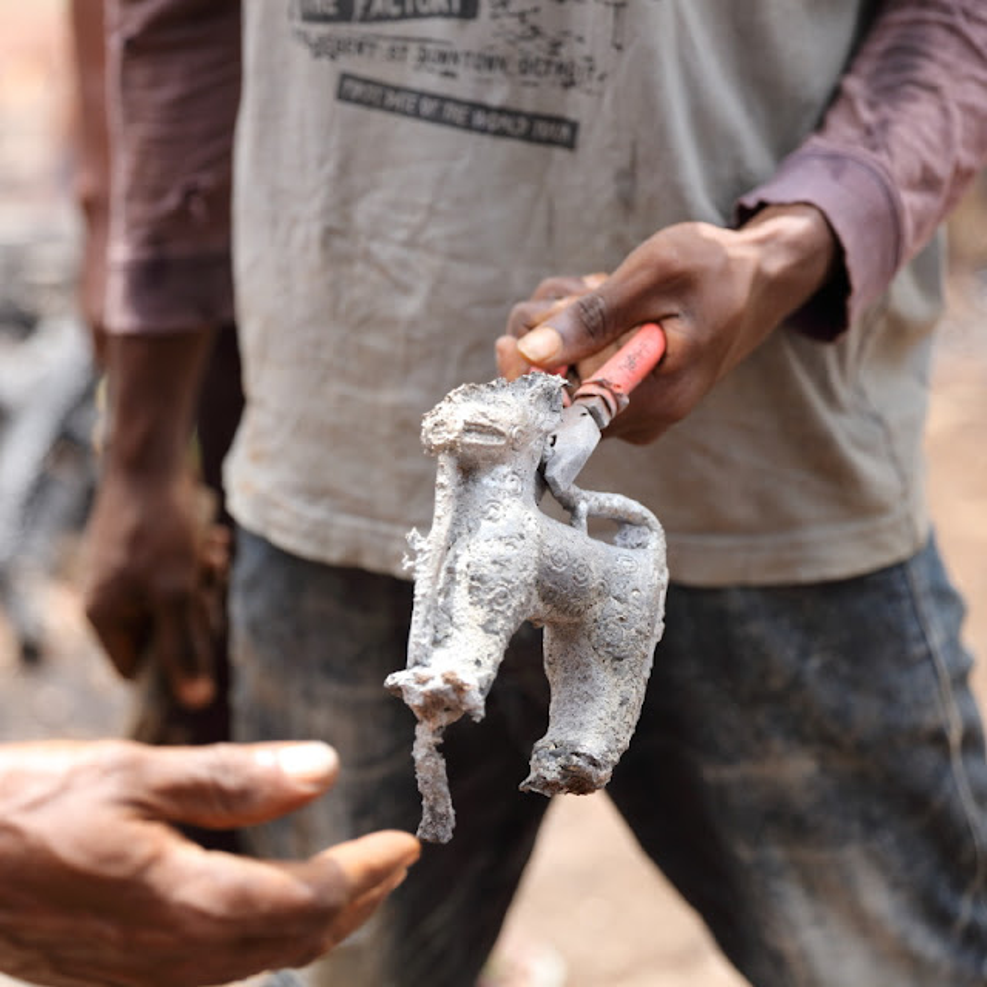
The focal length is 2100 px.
i need the depth for the pliers @ x=599, y=406
Report lengths in centimetres. Number only.

92.6

Say which is nearer to the lens: the spot at x=576, y=565 or the spot at x=364, y=23.

spot at x=576, y=565

How far is the spot at x=637, y=460 from me, looking through this camera in centimetres? Number only.

112.1

the depth at the spot at x=773, y=545 in centimetres? Number only.

113.8

How long would a straight line from the spot at x=637, y=460 to the pliers @ x=599, y=406 be in centimetres? Number only.

19.9

